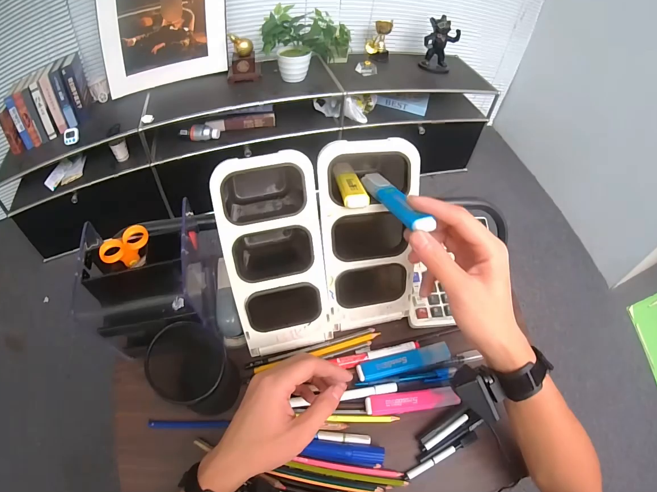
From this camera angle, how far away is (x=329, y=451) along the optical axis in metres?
0.341

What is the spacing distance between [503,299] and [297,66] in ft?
3.876

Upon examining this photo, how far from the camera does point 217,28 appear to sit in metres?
1.110

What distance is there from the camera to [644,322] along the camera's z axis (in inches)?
47.48

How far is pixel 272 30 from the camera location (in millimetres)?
1042

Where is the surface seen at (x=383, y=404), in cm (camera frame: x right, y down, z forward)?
(6.2, 18.4, 37.2)

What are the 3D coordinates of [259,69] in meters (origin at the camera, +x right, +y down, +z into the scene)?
(-0.278, -0.688, 1.223)

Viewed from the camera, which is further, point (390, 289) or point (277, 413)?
point (390, 289)

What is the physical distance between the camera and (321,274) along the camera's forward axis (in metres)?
0.389

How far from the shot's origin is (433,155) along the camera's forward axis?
4.901 feet

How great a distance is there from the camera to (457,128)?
146.1cm

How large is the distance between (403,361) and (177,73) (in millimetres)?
1288

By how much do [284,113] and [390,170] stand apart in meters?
0.991

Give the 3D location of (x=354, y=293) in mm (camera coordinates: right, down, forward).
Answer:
(30, 57, 416)

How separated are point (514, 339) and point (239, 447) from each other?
10.53 inches

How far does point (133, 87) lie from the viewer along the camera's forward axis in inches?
43.99

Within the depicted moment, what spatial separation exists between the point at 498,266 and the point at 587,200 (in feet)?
5.526

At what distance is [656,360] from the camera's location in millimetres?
1095

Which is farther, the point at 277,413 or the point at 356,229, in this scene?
the point at 356,229

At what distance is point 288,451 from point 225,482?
0.223 feet
